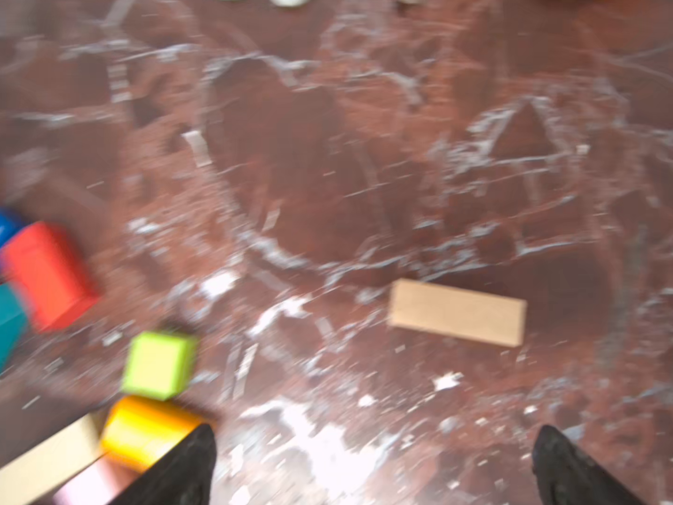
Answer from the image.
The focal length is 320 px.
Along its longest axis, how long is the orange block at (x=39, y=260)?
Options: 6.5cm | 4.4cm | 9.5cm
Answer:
6.5cm
